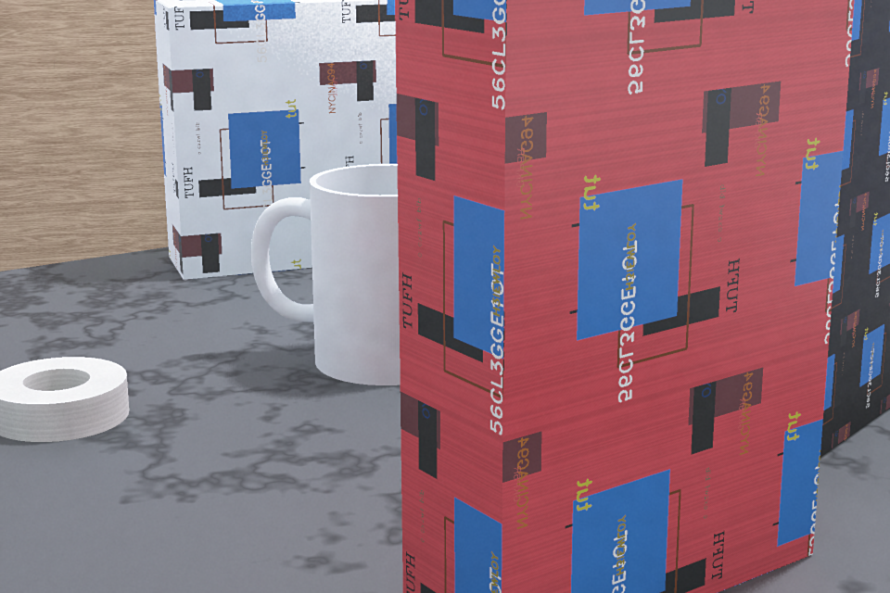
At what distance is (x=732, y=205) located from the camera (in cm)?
50.2

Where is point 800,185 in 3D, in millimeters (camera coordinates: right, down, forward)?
(125, -39, 520)

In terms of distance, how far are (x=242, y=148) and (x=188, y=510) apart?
37.1 cm

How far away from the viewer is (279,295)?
0.802 meters

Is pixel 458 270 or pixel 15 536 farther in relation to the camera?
pixel 15 536

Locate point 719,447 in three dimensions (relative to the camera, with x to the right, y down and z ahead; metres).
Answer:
(0.098, 0.054, 0.528)

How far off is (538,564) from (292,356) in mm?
345

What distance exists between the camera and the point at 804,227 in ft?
1.729

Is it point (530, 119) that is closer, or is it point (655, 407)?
point (530, 119)

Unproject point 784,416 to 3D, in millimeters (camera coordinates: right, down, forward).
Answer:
(126, 44, 546)

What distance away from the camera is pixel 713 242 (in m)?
0.501

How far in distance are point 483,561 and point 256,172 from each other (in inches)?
20.02

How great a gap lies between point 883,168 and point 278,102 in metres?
0.414

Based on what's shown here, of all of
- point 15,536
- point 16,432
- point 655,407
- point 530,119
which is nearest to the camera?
point 530,119

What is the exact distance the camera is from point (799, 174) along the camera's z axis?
519 millimetres

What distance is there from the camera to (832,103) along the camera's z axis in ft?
1.707

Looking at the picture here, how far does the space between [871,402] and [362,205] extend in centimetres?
26.5

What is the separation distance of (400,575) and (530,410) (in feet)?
0.408

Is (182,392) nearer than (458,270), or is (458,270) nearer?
(458,270)

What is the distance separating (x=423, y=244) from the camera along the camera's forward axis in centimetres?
48.2

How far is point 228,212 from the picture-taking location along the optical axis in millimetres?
948

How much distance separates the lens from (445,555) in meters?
0.504

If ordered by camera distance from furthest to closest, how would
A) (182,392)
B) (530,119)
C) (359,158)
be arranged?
(359,158) > (182,392) > (530,119)
